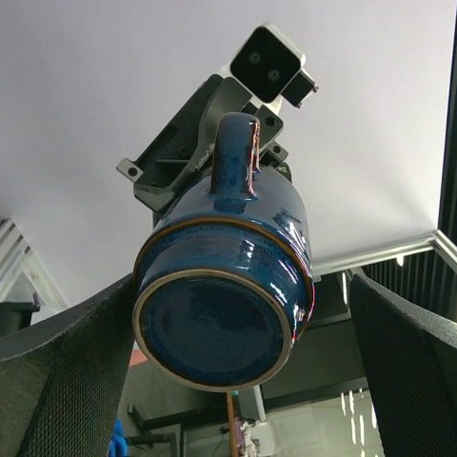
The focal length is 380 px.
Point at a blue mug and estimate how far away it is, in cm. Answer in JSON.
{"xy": [224, 307], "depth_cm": 11.1}
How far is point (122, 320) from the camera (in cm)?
11.7
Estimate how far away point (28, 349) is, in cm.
7.1
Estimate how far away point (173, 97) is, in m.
0.667
